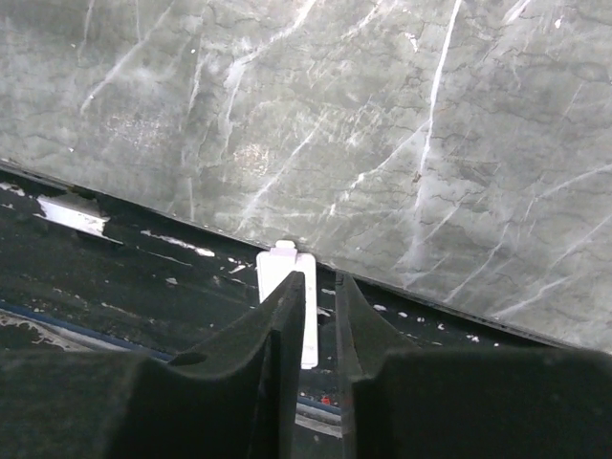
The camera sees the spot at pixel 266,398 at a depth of 74 mm.
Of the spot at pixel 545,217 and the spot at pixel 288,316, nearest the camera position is the spot at pixel 288,316.
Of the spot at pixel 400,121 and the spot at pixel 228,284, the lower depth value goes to the spot at pixel 400,121.
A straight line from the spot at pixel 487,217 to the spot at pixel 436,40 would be 66 mm long.
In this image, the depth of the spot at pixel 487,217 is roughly 152 mm.
